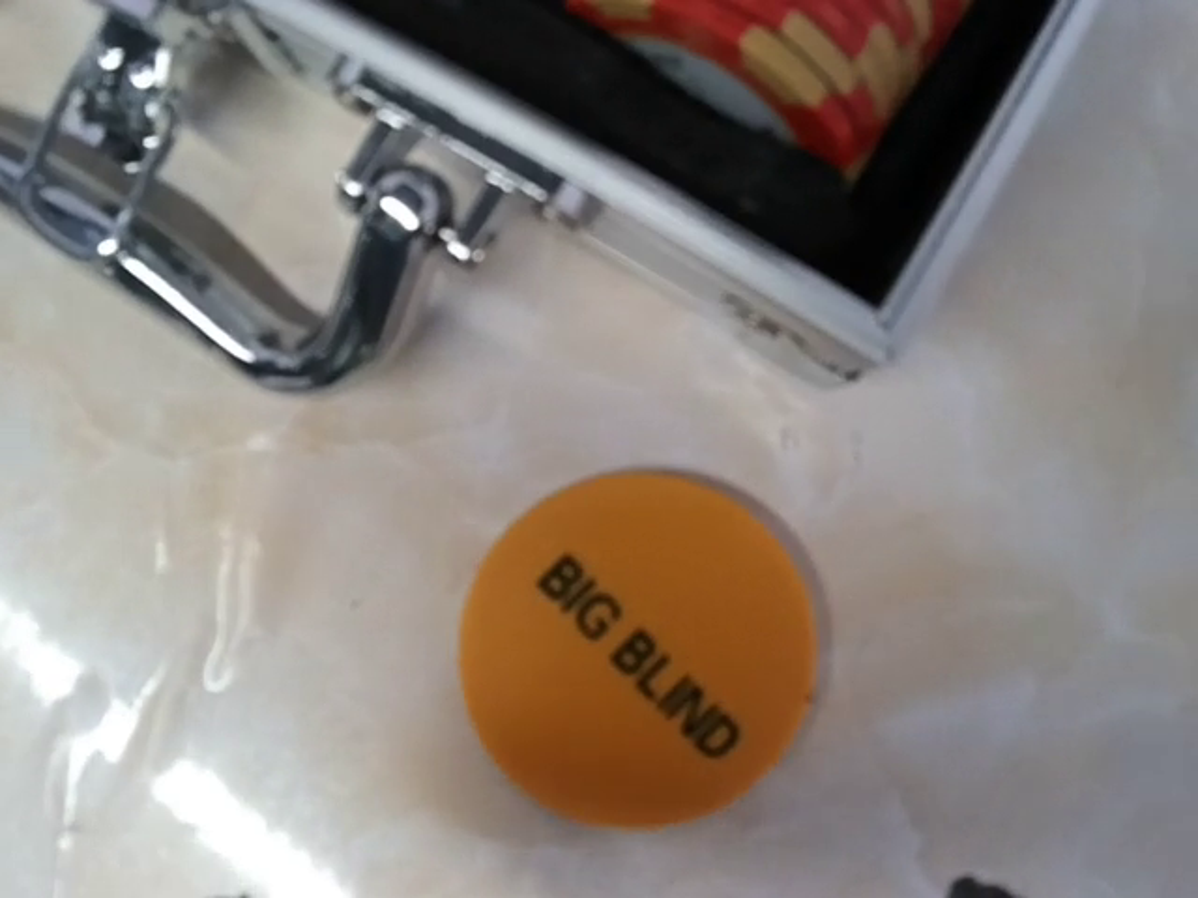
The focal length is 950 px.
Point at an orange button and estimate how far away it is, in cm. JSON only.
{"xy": [639, 625], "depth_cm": 12.7}
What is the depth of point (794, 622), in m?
0.13
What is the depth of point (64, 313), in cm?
13.3
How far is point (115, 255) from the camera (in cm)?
12.0
